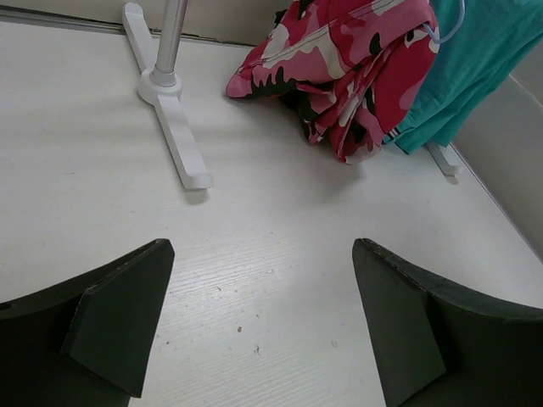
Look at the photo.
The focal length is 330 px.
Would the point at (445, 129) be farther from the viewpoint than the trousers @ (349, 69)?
Yep
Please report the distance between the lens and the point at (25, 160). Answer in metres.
Its depth is about 0.352m.
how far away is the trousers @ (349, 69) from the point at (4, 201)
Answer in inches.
The distance is about 16.2in.
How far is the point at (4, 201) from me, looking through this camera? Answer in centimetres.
The depth is 32.2cm.
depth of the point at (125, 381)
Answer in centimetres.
It's roughly 10.3cm from the lens.
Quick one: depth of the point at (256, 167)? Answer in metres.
Somewhere near 0.468m.
